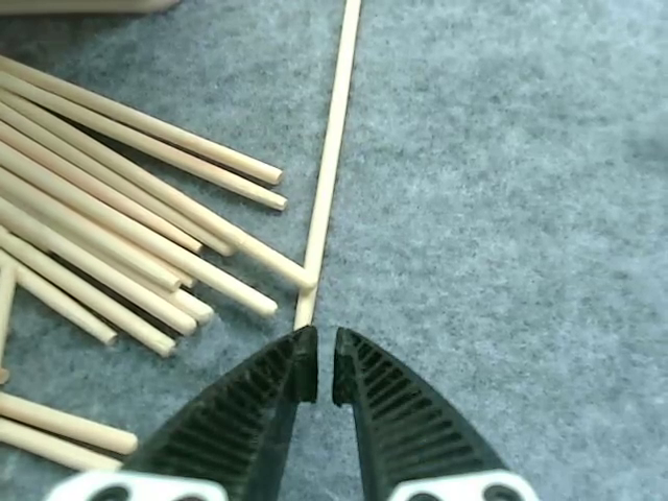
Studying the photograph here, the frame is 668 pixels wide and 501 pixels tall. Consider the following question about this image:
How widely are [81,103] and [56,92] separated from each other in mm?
10

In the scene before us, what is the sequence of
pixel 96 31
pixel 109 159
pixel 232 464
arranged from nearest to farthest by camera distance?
pixel 232 464 < pixel 109 159 < pixel 96 31

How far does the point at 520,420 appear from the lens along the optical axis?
0.470 feet

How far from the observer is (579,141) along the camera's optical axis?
168 mm

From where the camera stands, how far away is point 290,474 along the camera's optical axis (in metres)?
0.139

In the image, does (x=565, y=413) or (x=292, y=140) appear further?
(x=292, y=140)

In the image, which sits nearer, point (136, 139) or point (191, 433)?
point (191, 433)

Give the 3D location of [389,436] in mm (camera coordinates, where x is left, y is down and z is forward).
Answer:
(-8, 35, 88)

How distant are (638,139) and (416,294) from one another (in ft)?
0.321

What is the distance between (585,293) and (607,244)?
0.063ft

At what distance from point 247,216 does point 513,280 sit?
0.299 ft

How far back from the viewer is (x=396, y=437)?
0.088 metres

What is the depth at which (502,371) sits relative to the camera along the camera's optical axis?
0.482 feet

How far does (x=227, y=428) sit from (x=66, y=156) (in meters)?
0.123

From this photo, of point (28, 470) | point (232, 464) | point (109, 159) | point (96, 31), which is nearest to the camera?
point (232, 464)

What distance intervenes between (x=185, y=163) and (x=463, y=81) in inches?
4.11

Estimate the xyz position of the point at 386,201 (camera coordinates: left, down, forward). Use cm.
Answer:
(-1.4, -1.7, 16.2)

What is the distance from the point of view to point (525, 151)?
167 millimetres

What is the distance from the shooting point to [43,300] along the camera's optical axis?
0.150m

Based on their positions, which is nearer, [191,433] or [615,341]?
[191,433]

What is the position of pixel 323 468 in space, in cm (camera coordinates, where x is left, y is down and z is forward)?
(0.7, 6.4, 13.9)

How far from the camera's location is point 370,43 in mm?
179

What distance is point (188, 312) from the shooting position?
0.145 metres
